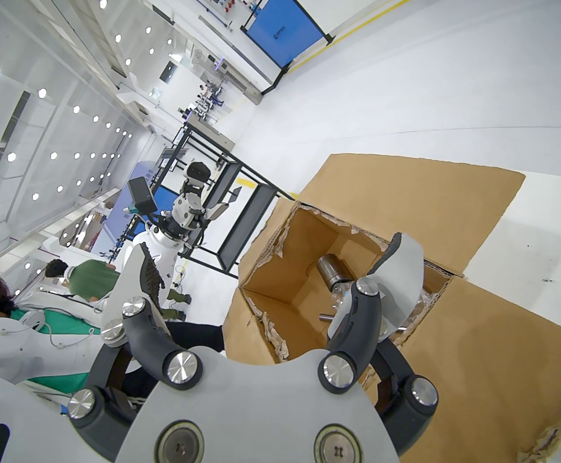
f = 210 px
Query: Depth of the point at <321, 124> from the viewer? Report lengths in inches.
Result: Somewhere near 85.0 inches.
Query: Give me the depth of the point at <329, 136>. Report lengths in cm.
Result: Close to 195.5 centimeters.
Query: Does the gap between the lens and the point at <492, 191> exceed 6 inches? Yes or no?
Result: yes
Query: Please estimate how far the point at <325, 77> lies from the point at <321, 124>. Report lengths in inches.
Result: Somewhere around 35.5 inches.
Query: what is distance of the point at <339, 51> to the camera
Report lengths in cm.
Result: It's about 255.1 centimeters away.
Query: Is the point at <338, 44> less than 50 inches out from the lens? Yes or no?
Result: no
